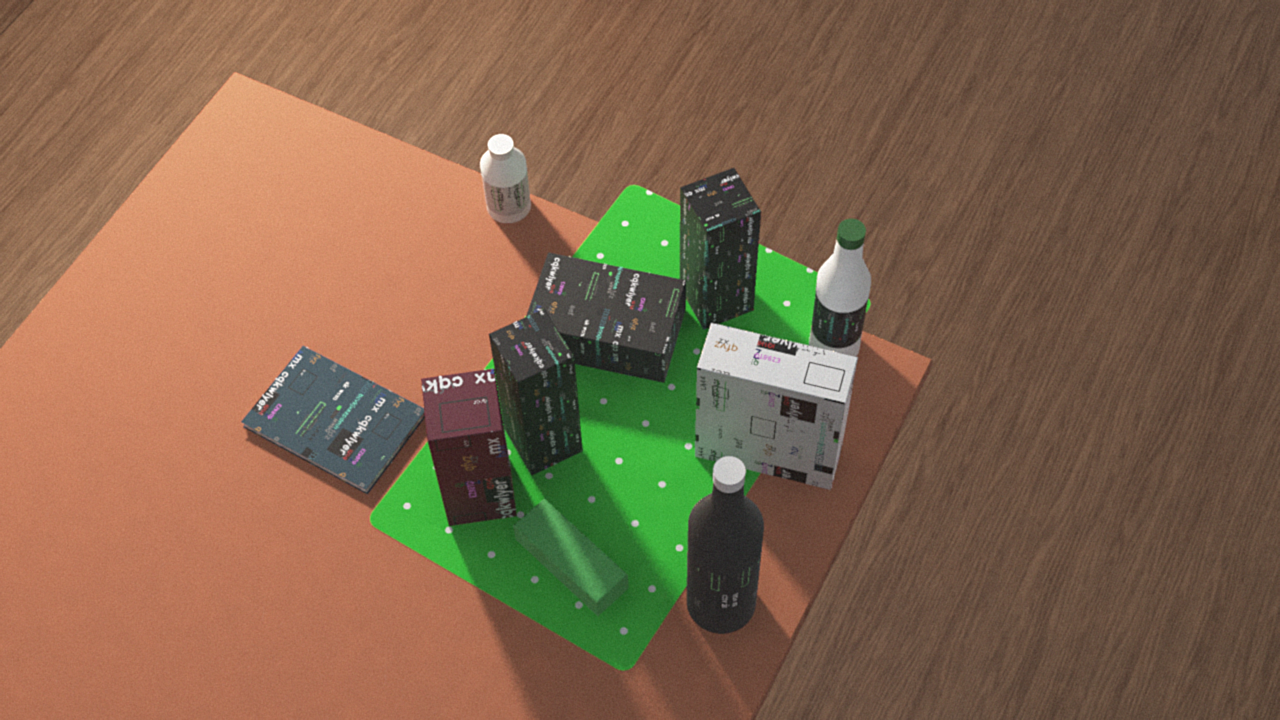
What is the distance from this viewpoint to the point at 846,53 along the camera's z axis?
343.2 centimetres

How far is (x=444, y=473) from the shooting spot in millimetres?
1779

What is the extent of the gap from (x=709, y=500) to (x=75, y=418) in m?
0.802

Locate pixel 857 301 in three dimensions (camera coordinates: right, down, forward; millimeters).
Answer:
(243, -65, 1876)

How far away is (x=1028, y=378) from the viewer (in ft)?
9.896

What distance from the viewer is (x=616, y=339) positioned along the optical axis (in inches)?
76.23

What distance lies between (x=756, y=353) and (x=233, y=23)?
2.104 meters

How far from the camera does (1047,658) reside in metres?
2.735

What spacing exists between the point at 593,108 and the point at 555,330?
65.36 inches

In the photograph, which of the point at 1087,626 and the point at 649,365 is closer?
the point at 649,365

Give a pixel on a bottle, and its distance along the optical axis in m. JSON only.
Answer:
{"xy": [724, 552], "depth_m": 1.648}

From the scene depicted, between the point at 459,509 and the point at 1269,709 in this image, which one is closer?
the point at 459,509

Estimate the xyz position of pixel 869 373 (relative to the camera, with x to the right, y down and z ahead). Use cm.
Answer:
(27.1, 1.6, 198.2)

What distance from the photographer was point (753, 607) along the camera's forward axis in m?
1.802

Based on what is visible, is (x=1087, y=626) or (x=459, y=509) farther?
(x=1087, y=626)

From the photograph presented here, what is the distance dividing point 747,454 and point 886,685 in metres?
0.969

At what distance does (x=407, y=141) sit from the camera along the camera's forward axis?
3.328 m

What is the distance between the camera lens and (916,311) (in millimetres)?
3096
